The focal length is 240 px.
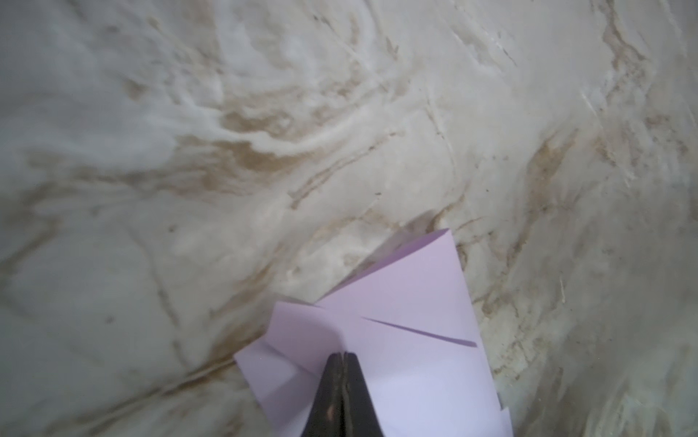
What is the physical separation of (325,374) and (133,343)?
0.194ft

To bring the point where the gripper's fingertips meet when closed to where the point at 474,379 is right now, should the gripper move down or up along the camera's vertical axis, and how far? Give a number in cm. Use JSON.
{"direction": "down", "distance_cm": 1.9}

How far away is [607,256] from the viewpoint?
0.573ft

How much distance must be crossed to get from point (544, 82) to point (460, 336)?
0.143 meters

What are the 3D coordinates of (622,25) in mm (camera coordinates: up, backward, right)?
(134, -172, 194)

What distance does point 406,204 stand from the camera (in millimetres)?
108

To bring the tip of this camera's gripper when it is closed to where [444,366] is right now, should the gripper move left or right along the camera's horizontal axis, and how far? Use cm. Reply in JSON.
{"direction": "right", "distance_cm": 4.8}

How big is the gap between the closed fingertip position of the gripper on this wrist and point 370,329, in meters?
0.019

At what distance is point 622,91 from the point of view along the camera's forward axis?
175 millimetres

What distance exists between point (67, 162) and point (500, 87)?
0.177 m

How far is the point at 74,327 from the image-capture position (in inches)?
2.68

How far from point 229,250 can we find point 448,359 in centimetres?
10.7

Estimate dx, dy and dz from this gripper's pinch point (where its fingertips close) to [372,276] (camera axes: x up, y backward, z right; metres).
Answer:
(0.033, -0.006, 0.012)

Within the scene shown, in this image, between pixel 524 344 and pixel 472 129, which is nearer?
pixel 472 129

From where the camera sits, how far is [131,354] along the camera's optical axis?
0.073 m

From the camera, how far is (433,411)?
0.115 meters

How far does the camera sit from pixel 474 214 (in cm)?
12.4

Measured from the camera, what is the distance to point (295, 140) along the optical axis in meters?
0.089

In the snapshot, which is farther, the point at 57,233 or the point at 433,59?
the point at 433,59

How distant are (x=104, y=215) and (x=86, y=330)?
3.1 centimetres

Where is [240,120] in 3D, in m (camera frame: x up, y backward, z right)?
(0.034, -0.082, -0.035)

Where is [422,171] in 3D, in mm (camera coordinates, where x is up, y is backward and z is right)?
(25, -111, 36)

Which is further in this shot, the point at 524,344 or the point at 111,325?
the point at 524,344

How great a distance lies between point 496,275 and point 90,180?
169 millimetres

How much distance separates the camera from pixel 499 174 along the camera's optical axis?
130 mm

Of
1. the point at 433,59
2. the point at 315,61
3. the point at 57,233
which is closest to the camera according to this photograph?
the point at 57,233

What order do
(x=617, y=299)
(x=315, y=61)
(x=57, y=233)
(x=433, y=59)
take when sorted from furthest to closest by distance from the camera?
(x=617, y=299), (x=433, y=59), (x=315, y=61), (x=57, y=233)
